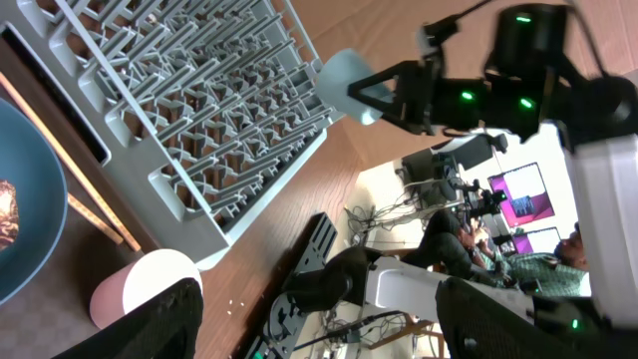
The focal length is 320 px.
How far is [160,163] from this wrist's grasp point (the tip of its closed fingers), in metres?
0.284

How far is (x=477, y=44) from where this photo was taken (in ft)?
2.458

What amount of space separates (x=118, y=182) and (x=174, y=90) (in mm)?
168

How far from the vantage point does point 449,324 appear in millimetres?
89

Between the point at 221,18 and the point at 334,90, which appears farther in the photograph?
the point at 221,18

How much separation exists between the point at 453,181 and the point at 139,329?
2.971 meters

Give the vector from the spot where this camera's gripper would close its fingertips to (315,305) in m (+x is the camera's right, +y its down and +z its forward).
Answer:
(-0.008, 0.158, 0.399)

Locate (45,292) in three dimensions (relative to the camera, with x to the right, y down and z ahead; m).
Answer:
(-0.244, 0.099, 0.283)

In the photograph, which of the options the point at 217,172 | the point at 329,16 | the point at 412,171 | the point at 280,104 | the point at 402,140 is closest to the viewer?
the point at 217,172

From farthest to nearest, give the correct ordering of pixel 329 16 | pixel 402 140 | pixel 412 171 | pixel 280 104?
pixel 412 171
pixel 402 140
pixel 329 16
pixel 280 104

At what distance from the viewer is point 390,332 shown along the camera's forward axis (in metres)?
2.127

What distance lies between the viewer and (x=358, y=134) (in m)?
0.968

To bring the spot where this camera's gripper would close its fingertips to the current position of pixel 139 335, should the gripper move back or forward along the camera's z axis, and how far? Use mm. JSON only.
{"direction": "back", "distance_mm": 32}

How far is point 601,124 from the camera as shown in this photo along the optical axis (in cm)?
29.7

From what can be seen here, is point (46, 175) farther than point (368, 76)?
No

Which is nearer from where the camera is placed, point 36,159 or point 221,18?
point 36,159

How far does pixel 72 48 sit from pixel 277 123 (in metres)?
0.370

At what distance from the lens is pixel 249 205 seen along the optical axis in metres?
0.504

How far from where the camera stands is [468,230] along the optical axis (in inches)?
79.26

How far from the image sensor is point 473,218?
228.7 centimetres

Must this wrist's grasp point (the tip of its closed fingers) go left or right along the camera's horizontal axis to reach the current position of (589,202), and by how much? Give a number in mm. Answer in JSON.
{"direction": "right", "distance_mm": 264}

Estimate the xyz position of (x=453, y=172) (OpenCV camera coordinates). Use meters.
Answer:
(1.266, -0.076, 3.112)

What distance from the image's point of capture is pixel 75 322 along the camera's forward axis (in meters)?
0.294

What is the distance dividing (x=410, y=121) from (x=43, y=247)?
0.366 m

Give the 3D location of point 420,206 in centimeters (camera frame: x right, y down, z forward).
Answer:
(94.7, 25.9, 311.1)

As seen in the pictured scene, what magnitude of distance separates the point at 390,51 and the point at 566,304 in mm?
669

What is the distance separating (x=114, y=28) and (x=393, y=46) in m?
0.620
